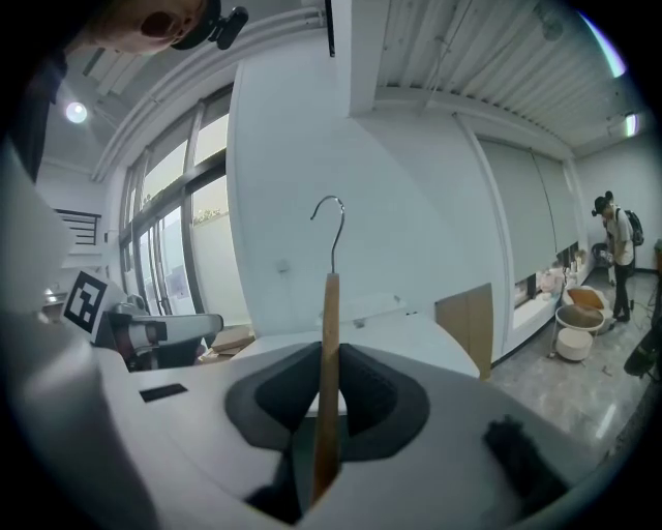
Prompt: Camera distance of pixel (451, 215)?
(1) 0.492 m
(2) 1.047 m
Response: (2) 1.047 m

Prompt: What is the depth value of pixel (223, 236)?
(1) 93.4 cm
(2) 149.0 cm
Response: (2) 149.0 cm

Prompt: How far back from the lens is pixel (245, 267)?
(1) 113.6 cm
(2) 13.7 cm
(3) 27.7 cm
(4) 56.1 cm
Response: (1) 113.6 cm

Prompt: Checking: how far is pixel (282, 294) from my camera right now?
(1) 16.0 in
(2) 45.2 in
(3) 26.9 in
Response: (2) 45.2 in

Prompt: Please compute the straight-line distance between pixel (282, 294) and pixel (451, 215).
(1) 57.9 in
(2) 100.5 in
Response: (1) 57.9 in

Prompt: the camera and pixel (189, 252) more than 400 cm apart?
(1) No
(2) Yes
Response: (1) No

